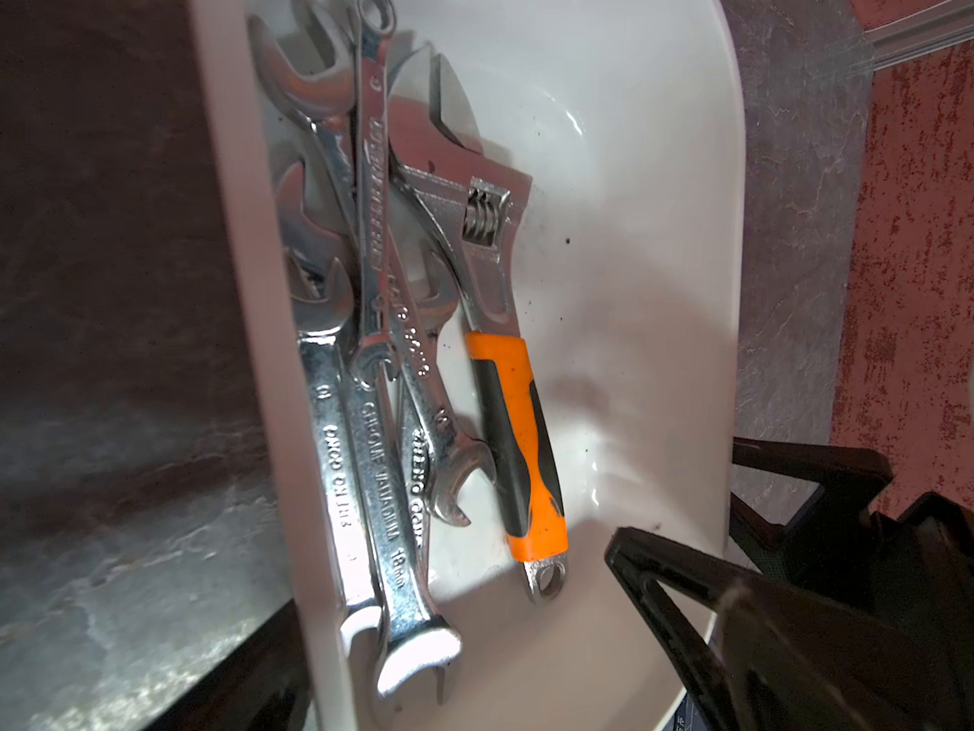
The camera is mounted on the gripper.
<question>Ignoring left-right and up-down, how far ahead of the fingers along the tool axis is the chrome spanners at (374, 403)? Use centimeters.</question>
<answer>To be level with the chrome spanners at (374, 403), the gripper must still advance 4.9 centimeters.</answer>
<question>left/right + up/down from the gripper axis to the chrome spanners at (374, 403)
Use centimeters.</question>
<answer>To center the chrome spanners at (374, 403) on the tool axis, the gripper moves 4.5 centimeters left and 2.2 centimeters up.</answer>
